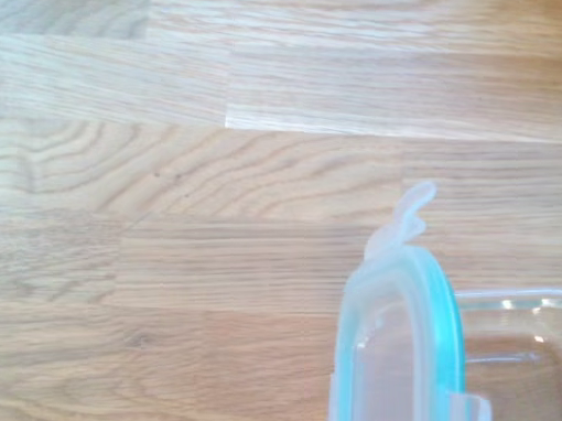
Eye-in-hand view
<question>Please tell me whether the spot at pixel (138, 73) or the food container @ (552, 364) is farther from the camera.</question>
<answer>the spot at pixel (138, 73)</answer>
<question>I want to know how far the spot at pixel (52, 407) is from the camera. Answer in cm.</question>
<answer>34.3 cm</answer>
<question>For this image, determine the depth of the spot at pixel (52, 339). Answer in cm.</question>
<answer>35.1 cm</answer>
<question>Estimate depth: the spot at pixel (483, 281). Answer in cm.</question>
<answer>34.1 cm</answer>
<question>I want to know how far the spot at pixel (138, 73) is from the food container @ (552, 364). Answer in cm.</question>
<answer>27.2 cm</answer>
